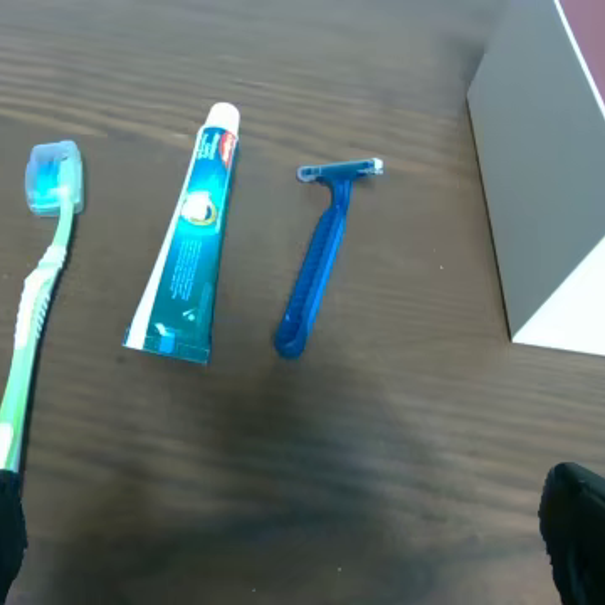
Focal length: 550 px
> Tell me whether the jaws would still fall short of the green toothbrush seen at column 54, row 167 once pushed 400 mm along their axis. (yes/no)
No
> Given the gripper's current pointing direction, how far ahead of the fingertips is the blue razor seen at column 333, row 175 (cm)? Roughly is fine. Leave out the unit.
22
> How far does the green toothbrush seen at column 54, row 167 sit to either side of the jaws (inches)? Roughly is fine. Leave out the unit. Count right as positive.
-4
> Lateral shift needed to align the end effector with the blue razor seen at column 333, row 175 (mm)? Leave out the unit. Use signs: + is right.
+32
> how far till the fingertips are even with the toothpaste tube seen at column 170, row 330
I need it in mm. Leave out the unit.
121
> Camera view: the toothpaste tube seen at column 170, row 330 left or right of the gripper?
left
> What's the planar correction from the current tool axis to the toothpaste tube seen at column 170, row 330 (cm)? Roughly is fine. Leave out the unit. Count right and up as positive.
(-4, -3)
